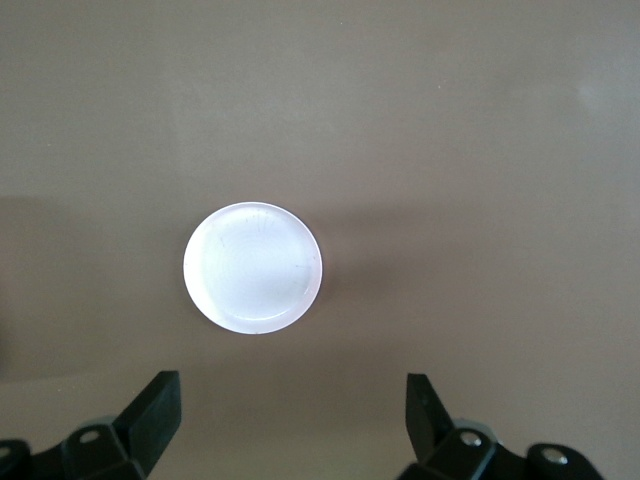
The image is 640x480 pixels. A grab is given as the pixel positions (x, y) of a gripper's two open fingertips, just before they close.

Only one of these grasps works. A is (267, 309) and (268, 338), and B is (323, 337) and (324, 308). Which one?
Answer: A

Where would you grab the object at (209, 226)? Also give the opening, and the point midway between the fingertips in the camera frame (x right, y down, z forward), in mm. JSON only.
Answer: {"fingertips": [[299, 284], [323, 292]], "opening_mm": 36, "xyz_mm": [-15, 65, 546]}

